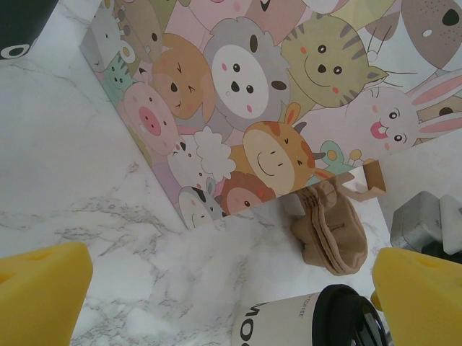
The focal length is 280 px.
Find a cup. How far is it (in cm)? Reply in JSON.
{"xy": [310, 320], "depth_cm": 21.3}
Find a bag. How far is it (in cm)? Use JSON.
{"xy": [274, 94], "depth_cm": 18.1}
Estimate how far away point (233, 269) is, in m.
0.308
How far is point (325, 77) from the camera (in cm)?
16.2
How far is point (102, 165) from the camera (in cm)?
24.7
